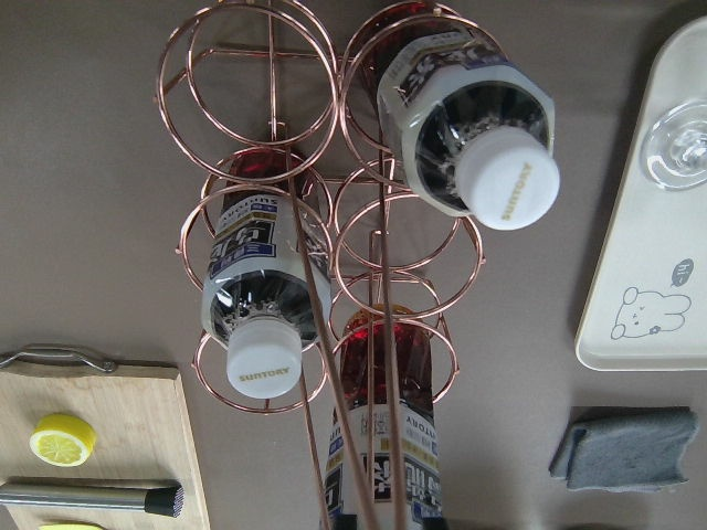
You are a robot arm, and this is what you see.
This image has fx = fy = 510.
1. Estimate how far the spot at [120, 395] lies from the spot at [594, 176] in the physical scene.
45.7 centimetres
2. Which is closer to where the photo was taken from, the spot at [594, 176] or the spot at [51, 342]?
the spot at [594, 176]
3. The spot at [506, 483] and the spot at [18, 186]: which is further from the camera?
the spot at [506, 483]
